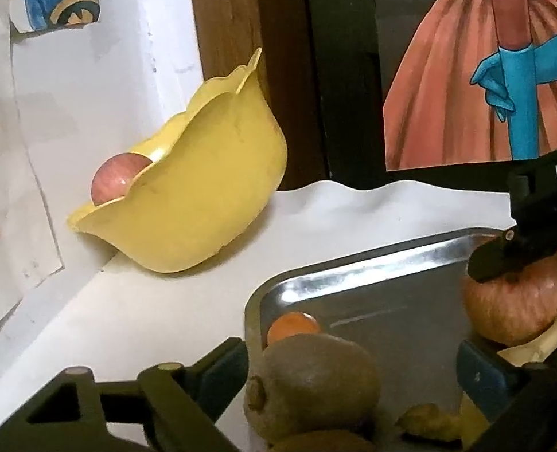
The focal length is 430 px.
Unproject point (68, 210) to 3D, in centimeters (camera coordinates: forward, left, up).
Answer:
(36.7, 19.9, 1.6)

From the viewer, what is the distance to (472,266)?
0.634ft

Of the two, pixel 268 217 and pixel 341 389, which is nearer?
pixel 341 389

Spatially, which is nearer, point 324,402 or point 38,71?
point 324,402

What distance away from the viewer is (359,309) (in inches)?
10.80

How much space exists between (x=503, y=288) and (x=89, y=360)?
10.72 inches

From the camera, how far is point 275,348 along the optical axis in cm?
17.9

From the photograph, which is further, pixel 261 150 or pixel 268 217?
pixel 268 217

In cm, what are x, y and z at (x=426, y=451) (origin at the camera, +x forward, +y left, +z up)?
(16.9, -6.5, -10.6)

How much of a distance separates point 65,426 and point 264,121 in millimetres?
281

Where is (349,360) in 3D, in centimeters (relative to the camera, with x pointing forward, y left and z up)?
(17.1, -2.9, -5.6)

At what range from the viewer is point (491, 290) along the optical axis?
0.623ft

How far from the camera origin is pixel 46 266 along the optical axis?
337 millimetres

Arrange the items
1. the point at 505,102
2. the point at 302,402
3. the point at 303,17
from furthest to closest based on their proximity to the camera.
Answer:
the point at 505,102, the point at 303,17, the point at 302,402

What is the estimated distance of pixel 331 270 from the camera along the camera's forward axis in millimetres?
301

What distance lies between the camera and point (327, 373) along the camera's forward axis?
0.163m

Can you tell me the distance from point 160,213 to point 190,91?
262 millimetres

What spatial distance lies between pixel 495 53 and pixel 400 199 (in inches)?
16.76

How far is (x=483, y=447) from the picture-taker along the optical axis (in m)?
0.060

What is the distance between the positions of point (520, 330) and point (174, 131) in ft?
1.255

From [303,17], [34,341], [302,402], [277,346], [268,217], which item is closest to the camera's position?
[302,402]

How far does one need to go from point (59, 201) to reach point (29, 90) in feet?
0.345

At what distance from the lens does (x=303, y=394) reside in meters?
0.158
